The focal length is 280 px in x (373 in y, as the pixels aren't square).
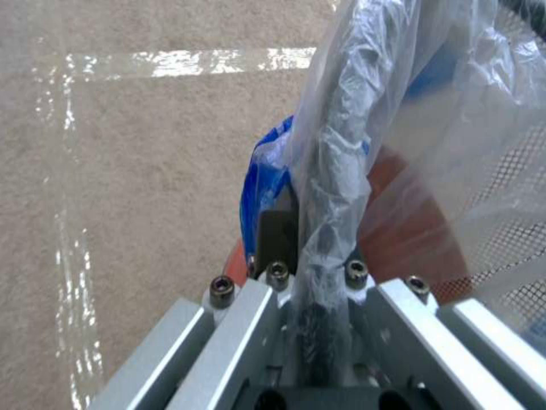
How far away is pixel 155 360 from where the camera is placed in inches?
2.72

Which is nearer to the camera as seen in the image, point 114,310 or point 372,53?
point 372,53

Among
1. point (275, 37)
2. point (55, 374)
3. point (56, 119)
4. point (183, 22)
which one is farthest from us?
point (275, 37)

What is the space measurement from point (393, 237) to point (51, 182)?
1.383ft

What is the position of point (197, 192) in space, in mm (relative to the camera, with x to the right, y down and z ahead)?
(-119, -14, 432)

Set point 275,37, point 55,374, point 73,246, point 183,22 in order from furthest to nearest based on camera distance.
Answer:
point 275,37 > point 183,22 > point 73,246 > point 55,374

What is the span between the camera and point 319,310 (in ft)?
0.298

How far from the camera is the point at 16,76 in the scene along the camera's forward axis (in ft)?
1.303

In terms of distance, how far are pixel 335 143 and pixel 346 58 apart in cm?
2.4

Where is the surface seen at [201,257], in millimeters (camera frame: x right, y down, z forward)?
(-106, 57, 404)

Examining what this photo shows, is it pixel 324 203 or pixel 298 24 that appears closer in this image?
pixel 324 203

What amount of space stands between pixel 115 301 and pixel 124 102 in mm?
232

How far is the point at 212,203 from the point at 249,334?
0.373 metres

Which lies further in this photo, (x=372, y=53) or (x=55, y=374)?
(x=55, y=374)

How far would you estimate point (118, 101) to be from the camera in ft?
1.427

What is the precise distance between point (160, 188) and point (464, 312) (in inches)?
15.97

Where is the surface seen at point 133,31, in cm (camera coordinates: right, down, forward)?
(-24.5, -22.7, 48.4)

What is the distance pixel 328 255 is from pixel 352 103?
42 millimetres

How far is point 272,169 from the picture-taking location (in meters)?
0.151

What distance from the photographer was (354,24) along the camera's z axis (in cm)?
10.4

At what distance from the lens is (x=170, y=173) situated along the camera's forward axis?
42.7 centimetres

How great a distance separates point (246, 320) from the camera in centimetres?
7.8

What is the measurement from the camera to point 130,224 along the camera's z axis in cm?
38.6
